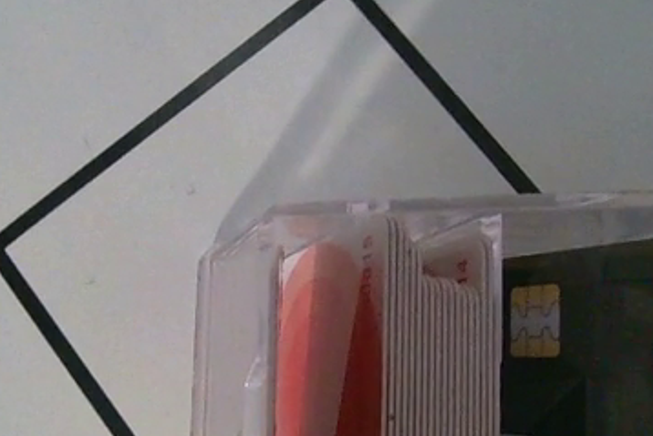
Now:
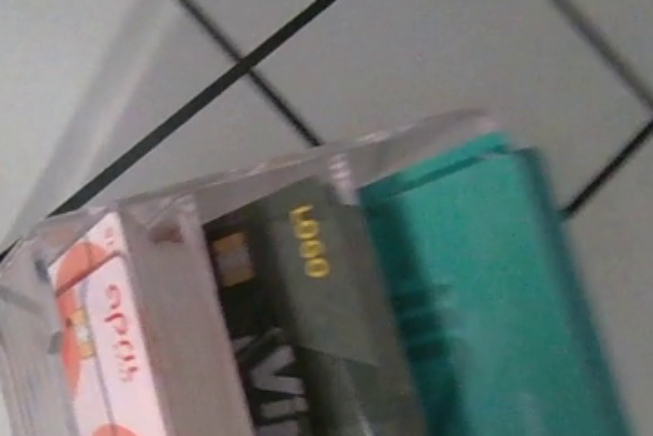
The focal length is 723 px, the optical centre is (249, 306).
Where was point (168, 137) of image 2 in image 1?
[233, 77]
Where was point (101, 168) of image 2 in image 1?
[148, 115]
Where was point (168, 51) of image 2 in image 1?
out of view
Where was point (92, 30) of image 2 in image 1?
out of view
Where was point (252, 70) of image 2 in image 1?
out of view
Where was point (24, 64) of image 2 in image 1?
out of view
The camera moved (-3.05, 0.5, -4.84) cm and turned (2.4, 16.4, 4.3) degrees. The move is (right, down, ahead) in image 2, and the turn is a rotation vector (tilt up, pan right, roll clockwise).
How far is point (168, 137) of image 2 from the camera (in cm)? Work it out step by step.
Same point in image 1: (233, 77)
Lens distortion: small
Without the rotation = (233, 77) rotated by (-2.4, -16.4, -4.3) degrees = (3, 109)
Shift in x = 3 - 168 = -165 px
Pixels from centre = 3 - 249 = -246 px
Depth = (focal length * move right - pixels from centre * move ahead) / shift = (723 * (-3.05) - (-246) * (-4.84)) / (-165) = (-2205.15 - 1190.64) / (-165) = -3395.79 / (-165) = 20.6 cm
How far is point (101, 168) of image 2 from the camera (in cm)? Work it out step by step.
Same point in image 1: (148, 115)
Lens distortion: small
Without the rotation = (148, 115) rotated by (-2.4, -16.4, -4.3) degrees = (-90, 149)
Shift in x = -90 - 101 = -191 px
Pixels from centre = -90 - 249 = -339 px
Depth = (focal length * move right - pixels from centre * move ahead) / shift = (723 * (-3.05) - (-339) * (-4.84)) / (-191) = (-2205.15 - 1640.76) / (-191) = -3845.91 / (-191) = 20.1 cm
